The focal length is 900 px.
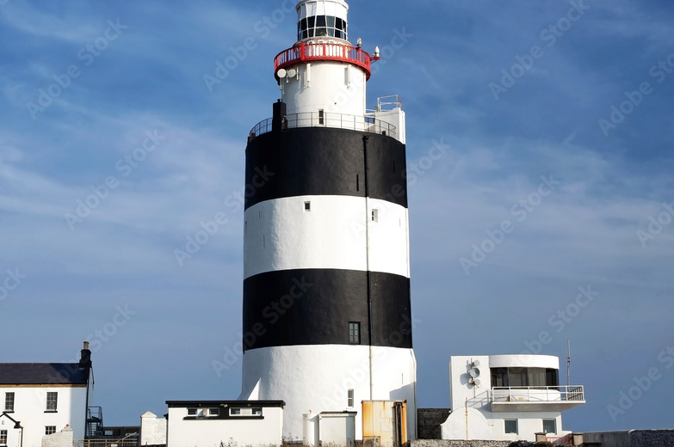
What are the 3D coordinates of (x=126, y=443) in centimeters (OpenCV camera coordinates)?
(-853, 890, 3616)

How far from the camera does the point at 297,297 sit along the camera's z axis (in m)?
34.5

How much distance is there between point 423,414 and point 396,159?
10939 millimetres

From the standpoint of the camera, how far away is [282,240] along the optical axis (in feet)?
115

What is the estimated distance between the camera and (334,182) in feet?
116

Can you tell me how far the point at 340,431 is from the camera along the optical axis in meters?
33.3

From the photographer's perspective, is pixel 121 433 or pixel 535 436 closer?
pixel 535 436

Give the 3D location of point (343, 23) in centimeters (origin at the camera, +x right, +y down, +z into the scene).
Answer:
(26, -864, 3868)

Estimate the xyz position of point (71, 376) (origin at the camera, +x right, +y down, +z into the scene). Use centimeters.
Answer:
(-1232, 710, 4140)

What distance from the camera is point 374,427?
3333 cm

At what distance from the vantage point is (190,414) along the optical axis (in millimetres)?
32505

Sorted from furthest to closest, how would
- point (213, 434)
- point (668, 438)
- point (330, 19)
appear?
point (330, 19) > point (213, 434) > point (668, 438)

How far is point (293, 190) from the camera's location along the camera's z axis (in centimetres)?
3548

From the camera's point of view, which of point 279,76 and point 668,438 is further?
point 279,76

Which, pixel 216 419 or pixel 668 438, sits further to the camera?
pixel 216 419

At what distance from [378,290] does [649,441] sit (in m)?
14.3

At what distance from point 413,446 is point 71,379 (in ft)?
58.8

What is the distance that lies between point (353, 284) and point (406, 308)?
9.83 ft

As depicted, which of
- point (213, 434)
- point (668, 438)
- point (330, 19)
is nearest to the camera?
point (668, 438)

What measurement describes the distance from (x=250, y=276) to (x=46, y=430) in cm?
1239

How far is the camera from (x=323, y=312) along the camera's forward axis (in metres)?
34.3

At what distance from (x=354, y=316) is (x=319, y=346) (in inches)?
69.8

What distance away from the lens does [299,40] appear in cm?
3853
